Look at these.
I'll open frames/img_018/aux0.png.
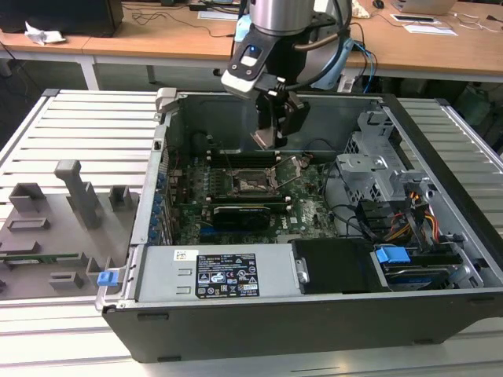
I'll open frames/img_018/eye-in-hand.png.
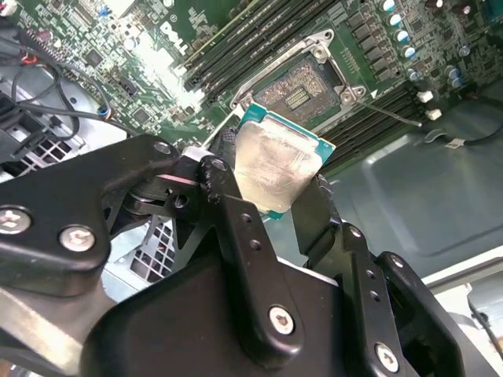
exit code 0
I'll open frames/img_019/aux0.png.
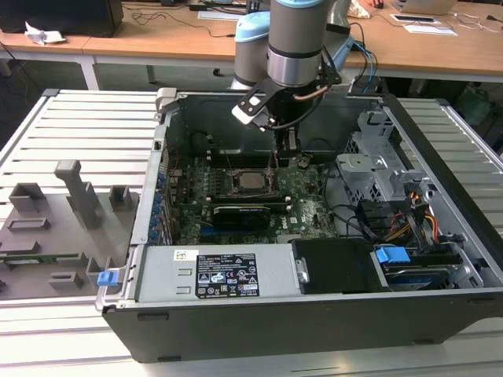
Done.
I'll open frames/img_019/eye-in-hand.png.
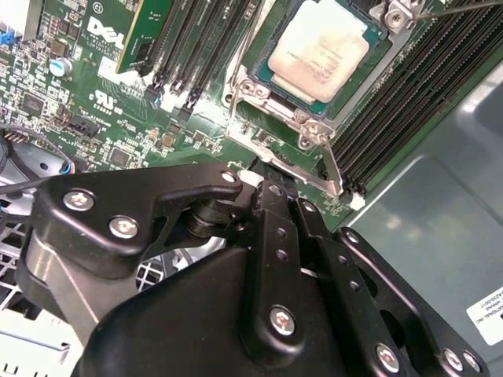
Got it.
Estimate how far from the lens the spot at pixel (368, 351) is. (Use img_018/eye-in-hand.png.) approx. 7 cm
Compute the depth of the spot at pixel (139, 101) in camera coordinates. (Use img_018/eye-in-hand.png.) approx. 28 cm
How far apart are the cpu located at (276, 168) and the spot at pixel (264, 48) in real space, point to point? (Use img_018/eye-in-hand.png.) approx. 14 cm
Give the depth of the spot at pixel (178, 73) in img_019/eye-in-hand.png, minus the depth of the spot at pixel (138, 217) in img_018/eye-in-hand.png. 7 cm
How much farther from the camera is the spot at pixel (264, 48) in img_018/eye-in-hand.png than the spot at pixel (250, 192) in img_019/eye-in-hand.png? 12 cm
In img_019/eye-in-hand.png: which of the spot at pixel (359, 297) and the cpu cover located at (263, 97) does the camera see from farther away the cpu cover located at (263, 97)
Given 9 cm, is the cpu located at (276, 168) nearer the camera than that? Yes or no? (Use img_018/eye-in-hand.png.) no
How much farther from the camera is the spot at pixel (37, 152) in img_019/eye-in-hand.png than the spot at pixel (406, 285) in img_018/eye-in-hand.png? 12 cm
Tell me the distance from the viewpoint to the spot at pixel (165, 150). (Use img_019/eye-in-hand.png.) approx. 21 cm
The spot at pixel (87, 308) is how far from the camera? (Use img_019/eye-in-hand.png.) approx. 6 cm
